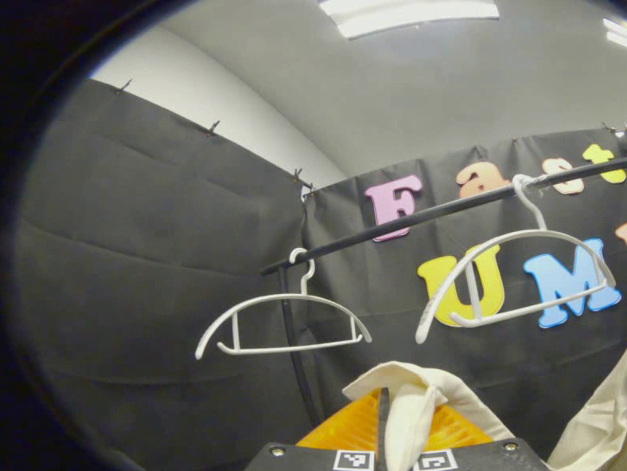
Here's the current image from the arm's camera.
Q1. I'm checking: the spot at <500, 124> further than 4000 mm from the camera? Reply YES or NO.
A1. NO

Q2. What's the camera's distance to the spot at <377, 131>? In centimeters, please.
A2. 261.8 cm

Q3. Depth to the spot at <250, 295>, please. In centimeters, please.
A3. 89.6 cm

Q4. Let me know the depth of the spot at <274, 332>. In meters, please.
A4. 0.891 m

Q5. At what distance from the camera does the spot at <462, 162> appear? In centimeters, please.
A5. 100.5 cm

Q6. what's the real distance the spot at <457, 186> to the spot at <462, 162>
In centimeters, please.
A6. 16.3 cm

